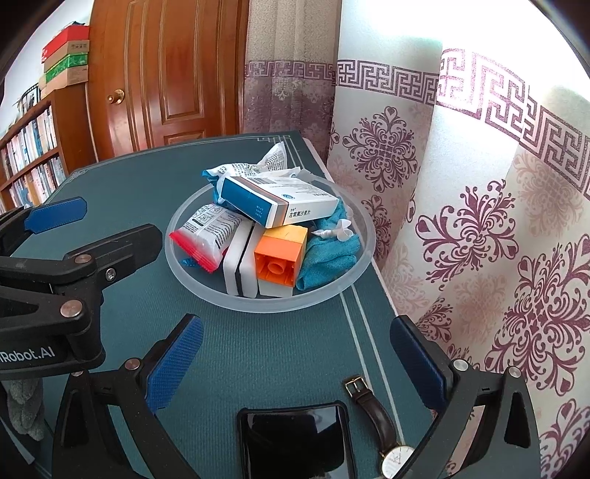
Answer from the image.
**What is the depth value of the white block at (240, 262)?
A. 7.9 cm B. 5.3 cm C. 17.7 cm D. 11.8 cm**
C.

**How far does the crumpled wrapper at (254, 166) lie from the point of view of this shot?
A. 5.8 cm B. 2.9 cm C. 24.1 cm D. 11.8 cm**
C.

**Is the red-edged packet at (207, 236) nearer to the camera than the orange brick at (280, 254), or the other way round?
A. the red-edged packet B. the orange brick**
B.

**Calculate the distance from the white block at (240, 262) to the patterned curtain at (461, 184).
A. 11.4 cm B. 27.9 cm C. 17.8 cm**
C.

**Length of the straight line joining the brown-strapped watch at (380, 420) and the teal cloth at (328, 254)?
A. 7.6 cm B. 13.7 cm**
B.

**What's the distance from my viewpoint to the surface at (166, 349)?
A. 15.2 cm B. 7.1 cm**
B.

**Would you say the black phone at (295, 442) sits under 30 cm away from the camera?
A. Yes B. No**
A.

